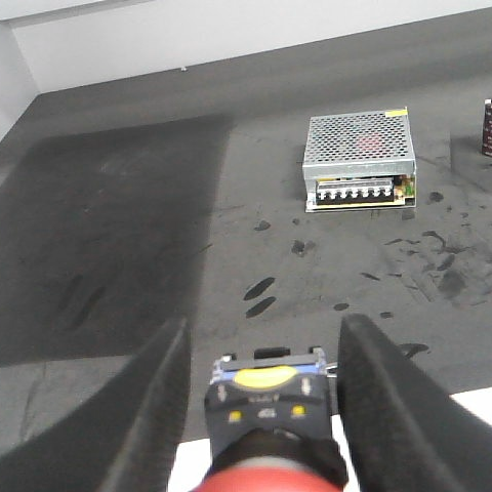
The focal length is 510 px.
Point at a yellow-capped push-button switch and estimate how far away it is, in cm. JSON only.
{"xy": [264, 378], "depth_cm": 10.8}
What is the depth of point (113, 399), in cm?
8.2
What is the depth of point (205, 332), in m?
0.37
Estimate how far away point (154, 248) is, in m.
0.46
